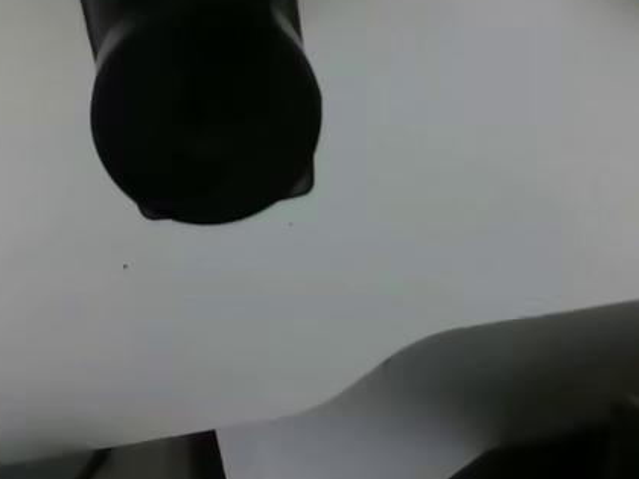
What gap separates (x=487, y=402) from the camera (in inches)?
14.26

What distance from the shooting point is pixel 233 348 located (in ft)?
1.053

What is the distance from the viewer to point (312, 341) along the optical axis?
323mm

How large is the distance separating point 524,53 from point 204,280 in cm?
12.5

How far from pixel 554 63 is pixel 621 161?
0.043m

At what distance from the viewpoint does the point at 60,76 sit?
0.267 metres

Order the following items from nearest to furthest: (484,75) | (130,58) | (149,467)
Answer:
(130,58), (484,75), (149,467)

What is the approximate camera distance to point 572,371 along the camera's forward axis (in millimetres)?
355

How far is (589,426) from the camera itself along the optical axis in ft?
1.219

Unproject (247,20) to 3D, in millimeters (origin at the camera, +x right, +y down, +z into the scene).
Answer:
(-10, -30, 123)

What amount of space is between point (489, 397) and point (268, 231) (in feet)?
0.391

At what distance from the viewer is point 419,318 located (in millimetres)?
323

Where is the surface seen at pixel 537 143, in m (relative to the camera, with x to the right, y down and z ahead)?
(0.069, -0.031, 0.296)

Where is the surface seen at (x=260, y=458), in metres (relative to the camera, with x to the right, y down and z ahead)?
(-0.024, 0.088, 0.374)

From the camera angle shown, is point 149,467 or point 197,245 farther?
point 149,467

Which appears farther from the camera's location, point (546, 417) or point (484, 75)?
point (546, 417)

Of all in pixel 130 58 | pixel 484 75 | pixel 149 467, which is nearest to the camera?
pixel 130 58

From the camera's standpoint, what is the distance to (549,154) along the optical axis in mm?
299

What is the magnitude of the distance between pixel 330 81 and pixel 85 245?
95mm

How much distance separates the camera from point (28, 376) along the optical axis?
1.039 ft

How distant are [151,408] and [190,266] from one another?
60 mm

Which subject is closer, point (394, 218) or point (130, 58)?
point (130, 58)

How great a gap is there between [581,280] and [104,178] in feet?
0.541
